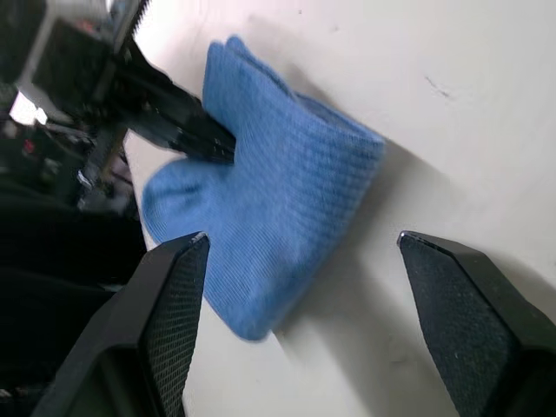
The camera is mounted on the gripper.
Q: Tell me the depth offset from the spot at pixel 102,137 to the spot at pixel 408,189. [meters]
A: -0.060
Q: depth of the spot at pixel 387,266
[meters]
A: 0.106
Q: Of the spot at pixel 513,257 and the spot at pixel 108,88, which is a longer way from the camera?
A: spot at pixel 108,88
